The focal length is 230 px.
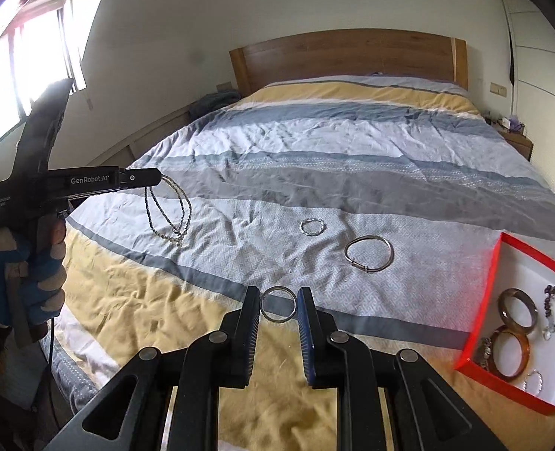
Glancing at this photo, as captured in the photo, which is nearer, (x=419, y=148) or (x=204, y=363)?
(x=204, y=363)

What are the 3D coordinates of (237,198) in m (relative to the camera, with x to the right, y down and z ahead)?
(-0.082, -0.057, 0.471)

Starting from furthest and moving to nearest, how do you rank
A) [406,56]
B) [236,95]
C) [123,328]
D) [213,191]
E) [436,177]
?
[236,95]
[406,56]
[213,191]
[436,177]
[123,328]

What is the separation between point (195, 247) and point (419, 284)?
0.349 m

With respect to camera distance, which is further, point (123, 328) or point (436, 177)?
point (436, 177)

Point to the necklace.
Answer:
(169, 215)

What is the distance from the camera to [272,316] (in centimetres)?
25.8

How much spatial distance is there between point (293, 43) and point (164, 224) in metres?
1.694

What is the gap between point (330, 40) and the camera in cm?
123.7

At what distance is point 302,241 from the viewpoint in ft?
1.135

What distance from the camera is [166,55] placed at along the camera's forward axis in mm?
1407

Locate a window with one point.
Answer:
(12, 74)

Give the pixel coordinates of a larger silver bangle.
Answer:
(369, 254)

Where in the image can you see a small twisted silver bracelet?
(312,227)

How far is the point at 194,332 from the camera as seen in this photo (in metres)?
0.250

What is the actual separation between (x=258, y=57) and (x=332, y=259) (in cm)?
188.5

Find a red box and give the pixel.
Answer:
[478, 316]

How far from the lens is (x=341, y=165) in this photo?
1.674 ft

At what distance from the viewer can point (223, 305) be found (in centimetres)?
27.9

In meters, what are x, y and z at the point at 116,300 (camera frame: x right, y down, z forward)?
(-0.282, 0.127, 0.312)

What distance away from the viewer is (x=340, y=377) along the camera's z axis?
6.1 centimetres

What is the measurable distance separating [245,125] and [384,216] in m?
0.843
